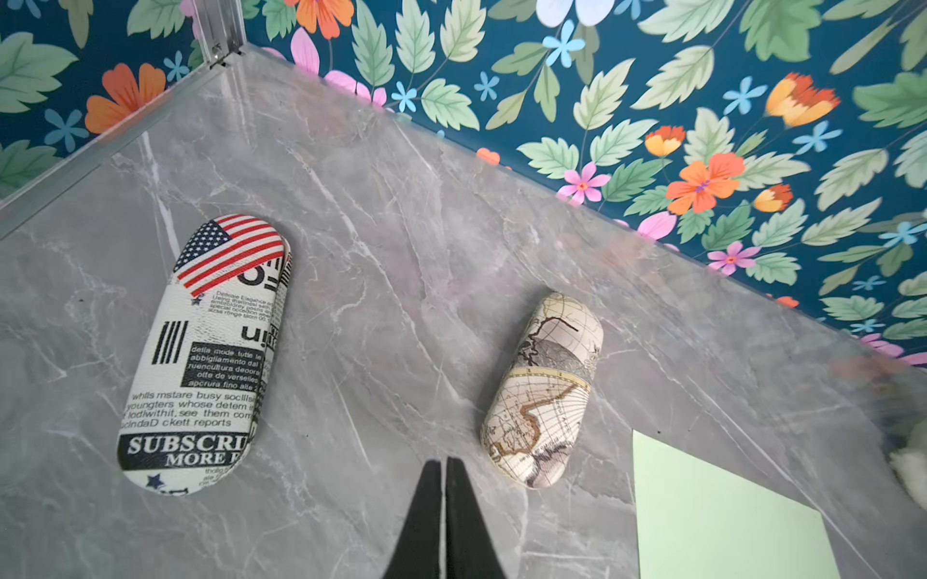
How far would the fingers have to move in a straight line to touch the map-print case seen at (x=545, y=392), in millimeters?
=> It's 159 mm.
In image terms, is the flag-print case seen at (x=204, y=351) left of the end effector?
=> yes
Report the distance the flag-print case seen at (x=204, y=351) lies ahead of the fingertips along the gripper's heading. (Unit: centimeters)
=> Around 8.8 cm forward.
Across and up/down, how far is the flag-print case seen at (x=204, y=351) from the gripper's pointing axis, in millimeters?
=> It's 139 mm left and 24 mm down.
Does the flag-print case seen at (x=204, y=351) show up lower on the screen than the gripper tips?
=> No.
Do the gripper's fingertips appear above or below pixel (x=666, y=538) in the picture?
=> In the picture, the gripper's fingertips are above pixel (x=666, y=538).
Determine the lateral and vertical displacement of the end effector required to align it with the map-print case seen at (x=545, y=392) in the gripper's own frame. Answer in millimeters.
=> Shift 70 mm right and 81 mm down.
